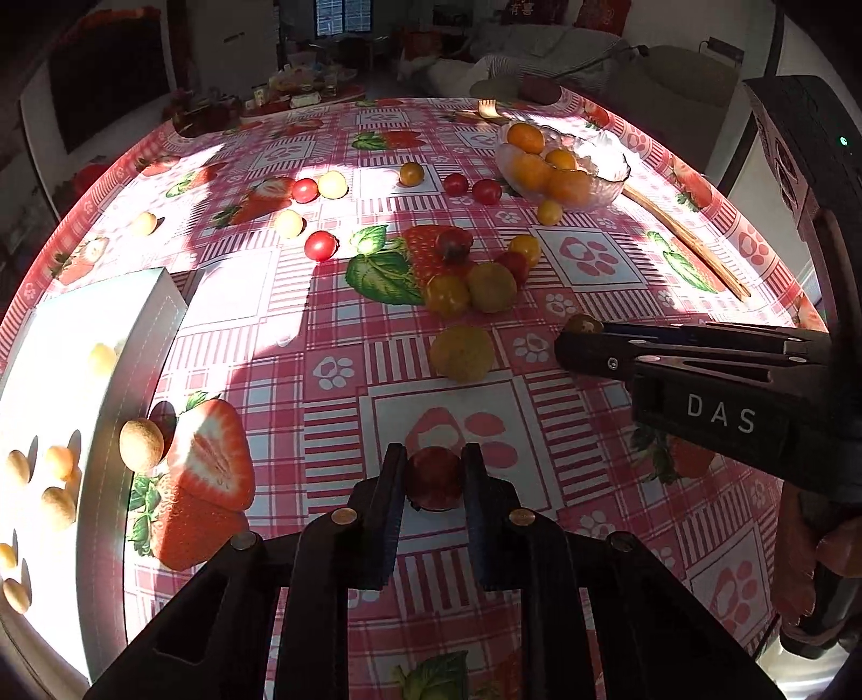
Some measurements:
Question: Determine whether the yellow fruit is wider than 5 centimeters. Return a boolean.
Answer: false

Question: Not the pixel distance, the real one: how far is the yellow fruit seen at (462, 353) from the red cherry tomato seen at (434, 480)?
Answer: 5.4 centimeters

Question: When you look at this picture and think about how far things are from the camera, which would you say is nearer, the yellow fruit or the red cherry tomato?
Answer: the red cherry tomato

